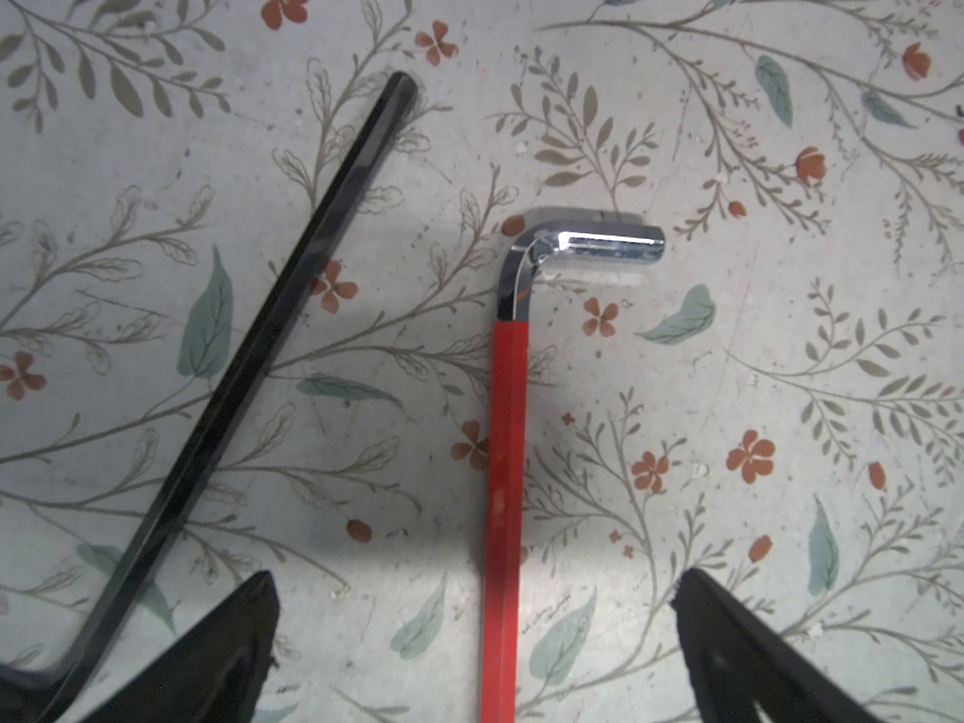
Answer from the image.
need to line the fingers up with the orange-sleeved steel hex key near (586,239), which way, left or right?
right

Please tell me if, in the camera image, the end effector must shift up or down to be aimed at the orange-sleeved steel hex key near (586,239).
up

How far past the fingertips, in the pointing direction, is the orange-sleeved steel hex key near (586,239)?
0.060 m

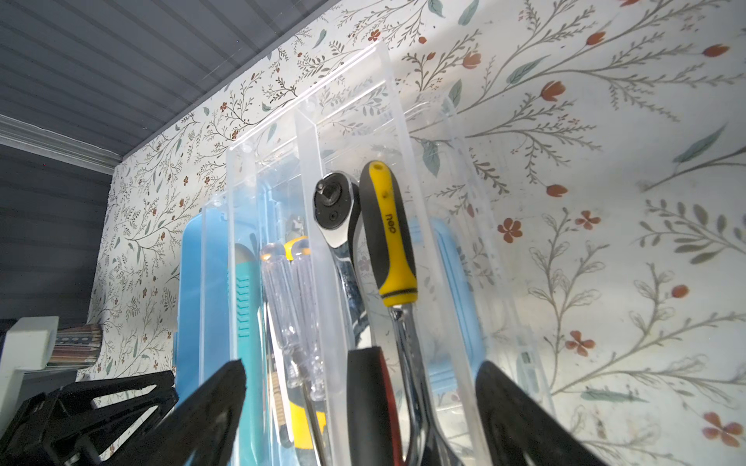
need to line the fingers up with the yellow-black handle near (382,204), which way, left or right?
right

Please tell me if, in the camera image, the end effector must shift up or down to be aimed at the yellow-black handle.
up

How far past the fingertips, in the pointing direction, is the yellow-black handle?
0.047 m

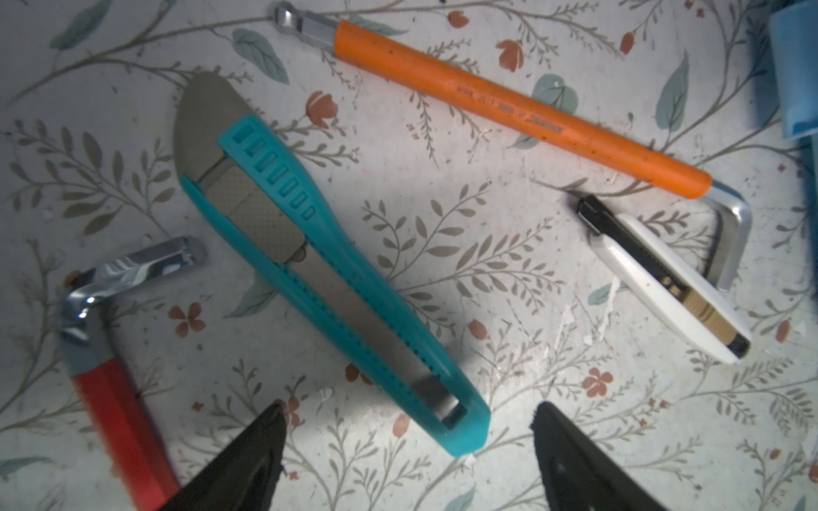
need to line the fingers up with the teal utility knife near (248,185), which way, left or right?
left

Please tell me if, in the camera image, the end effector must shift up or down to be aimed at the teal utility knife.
up

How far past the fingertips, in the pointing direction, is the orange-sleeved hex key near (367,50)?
0.057 m

